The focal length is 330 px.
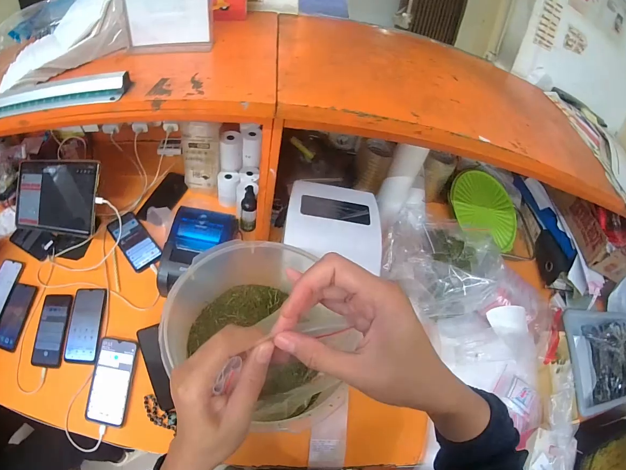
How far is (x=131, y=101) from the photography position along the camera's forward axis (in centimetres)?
36.0

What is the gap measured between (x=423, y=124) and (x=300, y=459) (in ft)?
1.783

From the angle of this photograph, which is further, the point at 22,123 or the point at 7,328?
the point at 7,328

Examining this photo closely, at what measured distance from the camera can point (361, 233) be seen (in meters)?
0.585

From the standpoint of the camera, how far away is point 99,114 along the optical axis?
0.359 metres

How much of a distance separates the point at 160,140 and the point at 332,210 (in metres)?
0.572

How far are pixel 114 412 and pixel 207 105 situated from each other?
514 mm

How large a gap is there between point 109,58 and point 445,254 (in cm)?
72.9

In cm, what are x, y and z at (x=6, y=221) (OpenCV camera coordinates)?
(-78.0, -5.7, 59.2)

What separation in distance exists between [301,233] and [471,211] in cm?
54.4

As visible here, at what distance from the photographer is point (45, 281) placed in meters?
0.552

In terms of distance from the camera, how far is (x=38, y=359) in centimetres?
45.0

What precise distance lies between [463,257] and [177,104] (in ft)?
1.964

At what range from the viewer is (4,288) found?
1.667 ft

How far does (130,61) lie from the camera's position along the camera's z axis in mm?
425

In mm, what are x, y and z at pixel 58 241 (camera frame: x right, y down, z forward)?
(-593, 4, 620)

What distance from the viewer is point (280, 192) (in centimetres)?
85.0

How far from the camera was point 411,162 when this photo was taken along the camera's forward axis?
63.6 centimetres

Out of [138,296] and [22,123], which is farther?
[138,296]

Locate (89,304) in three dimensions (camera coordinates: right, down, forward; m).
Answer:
(-0.446, 0.135, 0.550)
